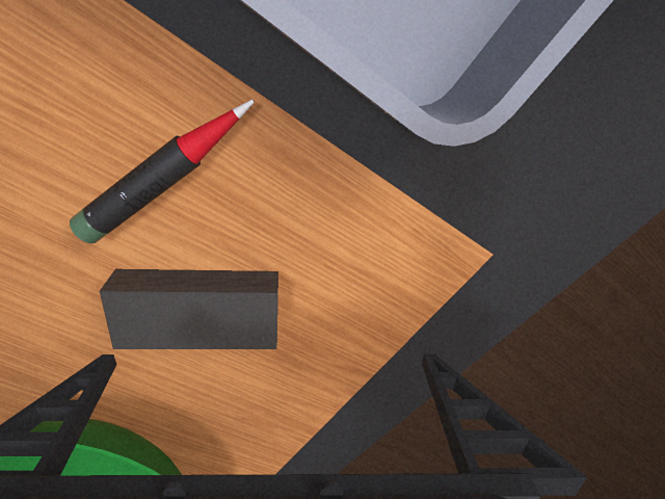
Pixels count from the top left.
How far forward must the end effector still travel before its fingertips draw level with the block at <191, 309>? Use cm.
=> The remaining forward travel before the fingers are even with the block at <191, 309> is 5.0 centimetres.
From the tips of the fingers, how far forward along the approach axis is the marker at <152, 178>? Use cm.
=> Only counting the approach direction, the marker at <152, 178> is forward of the fingertip plane by 5.7 centimetres.
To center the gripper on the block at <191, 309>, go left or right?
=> Aligning the TCP with the block at <191, 309> requires a shift to the left.
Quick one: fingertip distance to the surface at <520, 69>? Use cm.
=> The surface at <520, 69> lies roughly 12.3 centimetres from the fingertips.
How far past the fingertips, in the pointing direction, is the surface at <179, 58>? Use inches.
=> Along the tool axis, the surface at <179, 58> sits beyond the tool tip by 2.9 inches.
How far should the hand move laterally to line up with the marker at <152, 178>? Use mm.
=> The left/right displacement of the marker at <152, 178> relative to the tool tip is 50 millimetres left.
